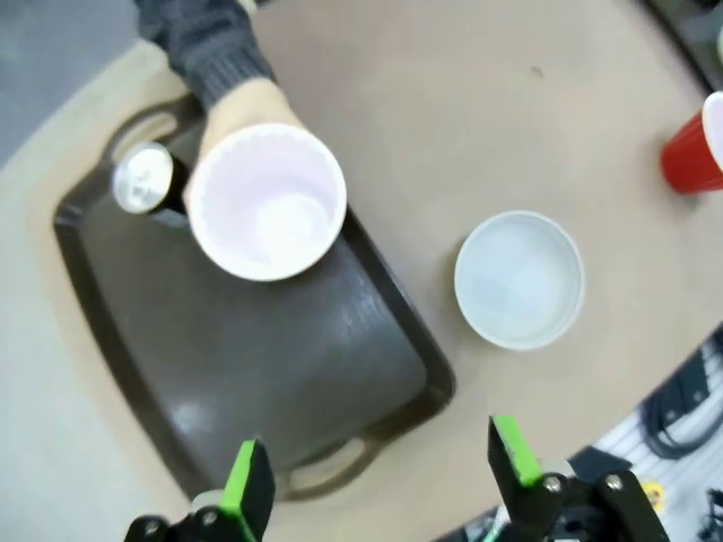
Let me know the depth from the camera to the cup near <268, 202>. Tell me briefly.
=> I'd say 30.7cm.
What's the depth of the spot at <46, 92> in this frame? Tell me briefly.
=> Close to 125.5cm.
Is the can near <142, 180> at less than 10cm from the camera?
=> no
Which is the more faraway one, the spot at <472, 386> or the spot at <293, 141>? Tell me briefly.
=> The spot at <472, 386>.
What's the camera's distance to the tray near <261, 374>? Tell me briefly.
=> The tray near <261, 374> sits about 35.8cm away.
